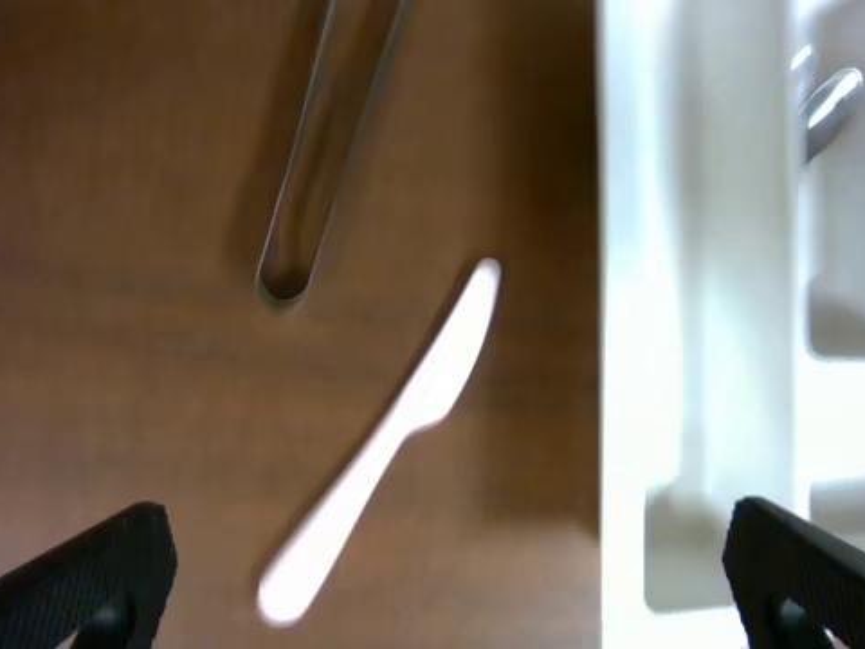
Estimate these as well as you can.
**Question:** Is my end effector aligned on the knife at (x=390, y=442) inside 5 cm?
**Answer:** No.

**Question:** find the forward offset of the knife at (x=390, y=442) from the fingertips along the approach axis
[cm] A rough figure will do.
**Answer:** Approx. 14 cm.

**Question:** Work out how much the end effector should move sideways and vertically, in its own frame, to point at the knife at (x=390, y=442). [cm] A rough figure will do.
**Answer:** Left 3 cm, then down 9 cm.

